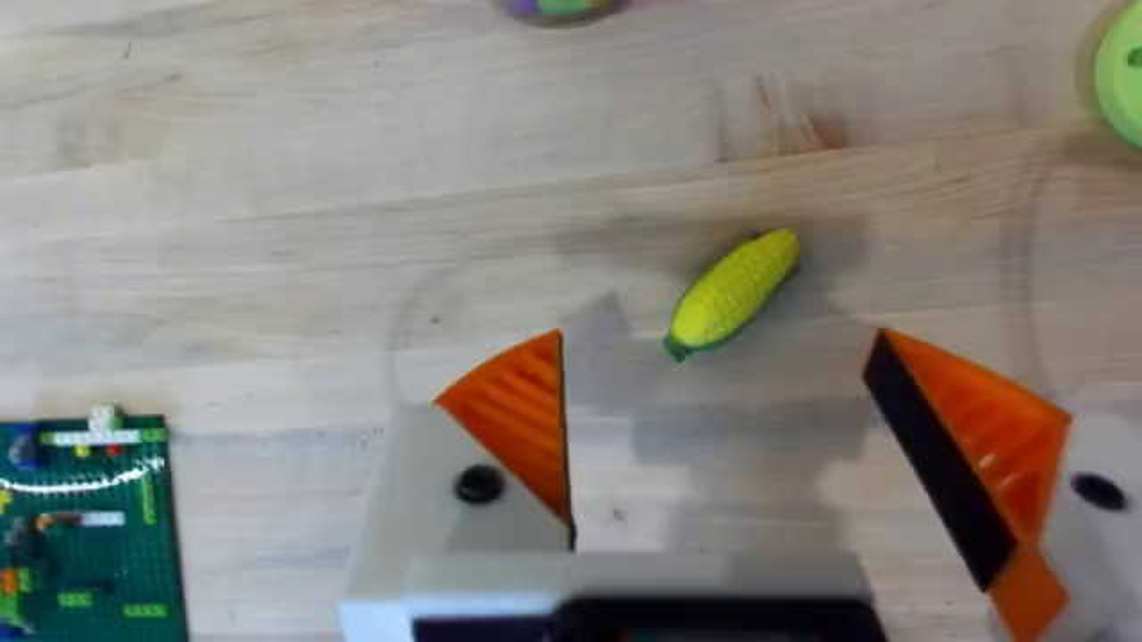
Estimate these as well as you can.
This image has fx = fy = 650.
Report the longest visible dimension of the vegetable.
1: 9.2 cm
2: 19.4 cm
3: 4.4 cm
1: 9.2 cm
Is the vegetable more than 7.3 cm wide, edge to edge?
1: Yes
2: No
2: No
